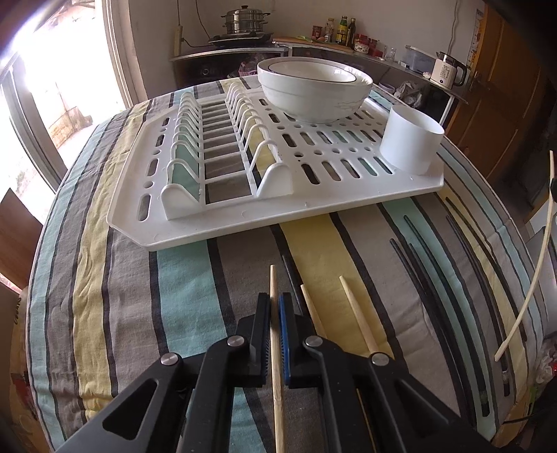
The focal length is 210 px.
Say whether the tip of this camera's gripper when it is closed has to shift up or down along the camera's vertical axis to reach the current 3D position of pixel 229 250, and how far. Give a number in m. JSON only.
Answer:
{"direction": "up", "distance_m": 0.030}

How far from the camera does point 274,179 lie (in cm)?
16.1

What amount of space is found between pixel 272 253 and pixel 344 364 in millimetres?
105

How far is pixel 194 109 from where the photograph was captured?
0.257 metres

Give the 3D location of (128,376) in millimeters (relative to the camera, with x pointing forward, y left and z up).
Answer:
(104, 106, -95)

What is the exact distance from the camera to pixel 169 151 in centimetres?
21.5

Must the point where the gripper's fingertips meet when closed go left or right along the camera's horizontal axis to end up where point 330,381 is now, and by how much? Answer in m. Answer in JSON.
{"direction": "right", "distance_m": 0.018}

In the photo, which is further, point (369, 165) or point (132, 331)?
point (369, 165)

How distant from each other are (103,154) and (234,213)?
11.22 inches

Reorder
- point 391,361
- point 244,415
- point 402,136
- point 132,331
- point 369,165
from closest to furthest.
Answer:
point 391,361 < point 244,415 < point 132,331 < point 402,136 < point 369,165

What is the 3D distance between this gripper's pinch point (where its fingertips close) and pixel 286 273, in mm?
26

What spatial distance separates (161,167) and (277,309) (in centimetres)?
19.1

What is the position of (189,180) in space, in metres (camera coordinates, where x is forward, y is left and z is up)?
(0.184, 0.081, 0.060)

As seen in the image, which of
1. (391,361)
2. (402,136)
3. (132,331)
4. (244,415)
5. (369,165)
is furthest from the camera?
(369,165)

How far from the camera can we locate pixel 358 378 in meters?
0.063

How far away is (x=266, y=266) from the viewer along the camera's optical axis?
15.4cm

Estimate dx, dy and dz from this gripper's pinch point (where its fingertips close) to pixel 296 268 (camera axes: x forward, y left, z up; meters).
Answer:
(0.023, -0.015, 0.017)

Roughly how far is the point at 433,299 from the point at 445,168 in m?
0.235

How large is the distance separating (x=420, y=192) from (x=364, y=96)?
0.136 m

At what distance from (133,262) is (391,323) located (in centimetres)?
21.0

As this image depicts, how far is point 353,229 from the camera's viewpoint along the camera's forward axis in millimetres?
173

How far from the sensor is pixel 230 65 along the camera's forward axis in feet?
3.300

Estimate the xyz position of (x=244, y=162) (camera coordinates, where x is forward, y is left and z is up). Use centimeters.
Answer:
(19.9, 3.1, 8.0)

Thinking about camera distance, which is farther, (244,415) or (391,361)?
(244,415)

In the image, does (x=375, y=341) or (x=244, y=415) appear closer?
(x=244, y=415)

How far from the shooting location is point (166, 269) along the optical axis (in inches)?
5.88

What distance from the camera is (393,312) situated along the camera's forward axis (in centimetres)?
13.7
